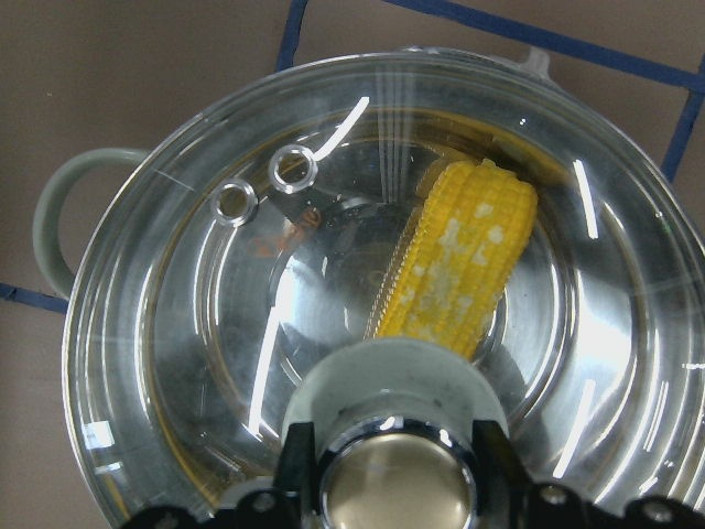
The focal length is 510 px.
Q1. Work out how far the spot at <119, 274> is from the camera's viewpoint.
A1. About 7.8 inches

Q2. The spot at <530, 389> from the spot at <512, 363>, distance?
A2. About 0.6 inches

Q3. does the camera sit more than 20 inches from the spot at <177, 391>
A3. No

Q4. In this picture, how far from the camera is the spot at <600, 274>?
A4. About 8.9 inches

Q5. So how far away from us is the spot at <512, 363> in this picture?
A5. About 11.2 inches

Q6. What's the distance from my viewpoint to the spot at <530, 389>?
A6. About 11.0 inches

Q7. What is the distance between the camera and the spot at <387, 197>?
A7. About 10.9 inches

